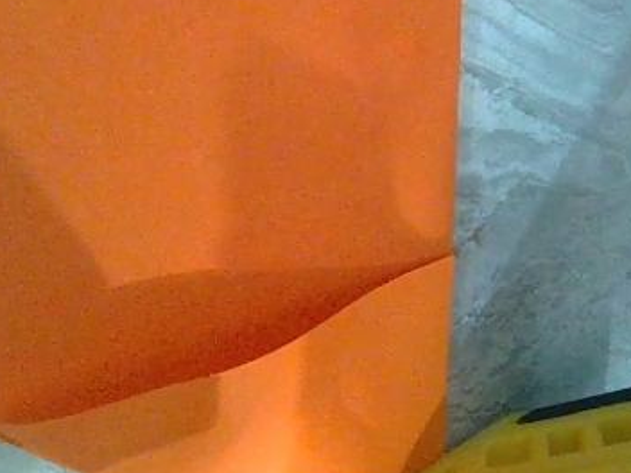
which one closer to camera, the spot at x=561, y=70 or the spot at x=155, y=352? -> the spot at x=155, y=352
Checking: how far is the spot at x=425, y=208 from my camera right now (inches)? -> approx. 5.4 in
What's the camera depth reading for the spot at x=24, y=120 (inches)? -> approx. 3.6 in
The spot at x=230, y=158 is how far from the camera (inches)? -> approx. 4.3 in
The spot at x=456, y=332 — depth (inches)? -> approx. 5.9 in
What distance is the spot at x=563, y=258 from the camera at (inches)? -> approx. 6.7 in
